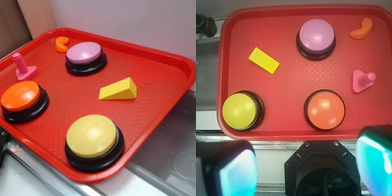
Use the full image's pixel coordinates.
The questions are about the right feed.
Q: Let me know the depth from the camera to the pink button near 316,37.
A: about 27.2 cm
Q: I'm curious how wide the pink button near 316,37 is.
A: about 7.4 cm
